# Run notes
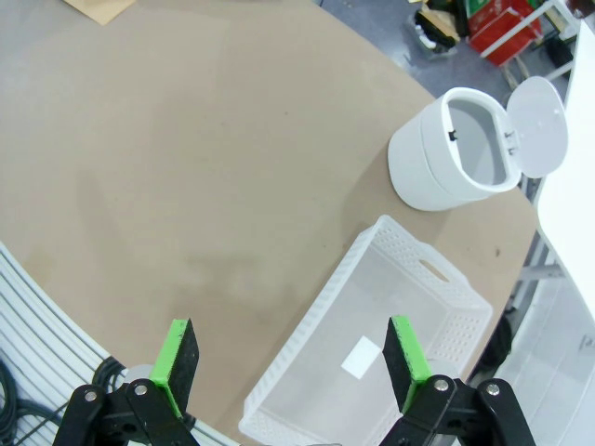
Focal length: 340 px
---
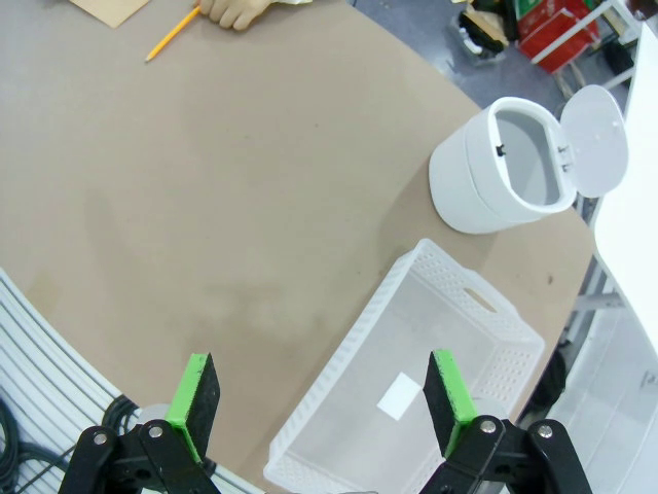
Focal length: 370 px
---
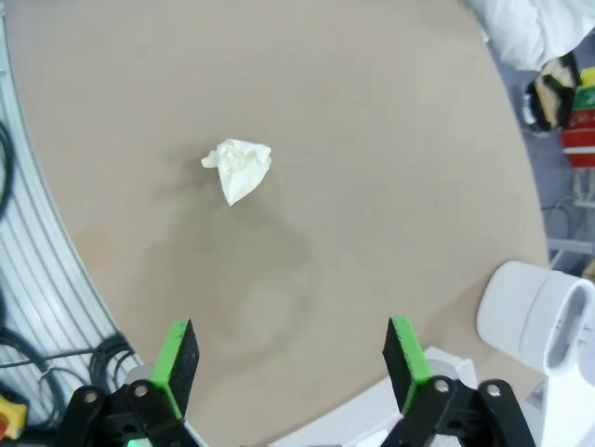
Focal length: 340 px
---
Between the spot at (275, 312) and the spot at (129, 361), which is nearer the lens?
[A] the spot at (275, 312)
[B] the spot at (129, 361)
[A]
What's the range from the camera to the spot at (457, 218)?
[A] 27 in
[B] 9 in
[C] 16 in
[C]
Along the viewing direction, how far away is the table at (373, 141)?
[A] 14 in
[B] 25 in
[A]
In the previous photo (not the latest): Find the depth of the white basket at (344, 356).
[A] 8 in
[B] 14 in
[B]
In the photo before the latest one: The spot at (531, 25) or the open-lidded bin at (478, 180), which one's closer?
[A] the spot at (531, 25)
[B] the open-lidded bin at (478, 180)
[B]
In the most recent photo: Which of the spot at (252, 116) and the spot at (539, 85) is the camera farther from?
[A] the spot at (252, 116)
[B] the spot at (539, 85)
[B]
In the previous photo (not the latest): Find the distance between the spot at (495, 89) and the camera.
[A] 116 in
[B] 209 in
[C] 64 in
[C]
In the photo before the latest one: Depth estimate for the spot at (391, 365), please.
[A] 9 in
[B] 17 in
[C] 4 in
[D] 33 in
[B]
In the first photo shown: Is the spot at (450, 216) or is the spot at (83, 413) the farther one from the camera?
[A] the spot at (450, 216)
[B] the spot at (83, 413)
[A]
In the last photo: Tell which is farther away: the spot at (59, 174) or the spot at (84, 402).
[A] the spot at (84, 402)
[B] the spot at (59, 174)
[B]
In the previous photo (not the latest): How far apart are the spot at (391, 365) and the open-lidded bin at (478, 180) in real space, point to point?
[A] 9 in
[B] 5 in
[A]
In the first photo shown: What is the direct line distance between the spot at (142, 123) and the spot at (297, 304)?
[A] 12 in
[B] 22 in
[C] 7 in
[A]
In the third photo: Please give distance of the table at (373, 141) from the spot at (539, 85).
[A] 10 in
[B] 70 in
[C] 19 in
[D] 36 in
[B]
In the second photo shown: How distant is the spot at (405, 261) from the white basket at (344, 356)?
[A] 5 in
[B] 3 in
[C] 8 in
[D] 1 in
[A]
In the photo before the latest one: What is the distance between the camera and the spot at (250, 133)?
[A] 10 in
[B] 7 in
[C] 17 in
[C]
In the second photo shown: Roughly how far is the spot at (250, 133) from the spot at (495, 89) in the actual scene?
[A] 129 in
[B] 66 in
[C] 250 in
[B]
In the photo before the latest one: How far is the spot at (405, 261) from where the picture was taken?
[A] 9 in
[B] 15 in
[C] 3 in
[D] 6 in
[B]
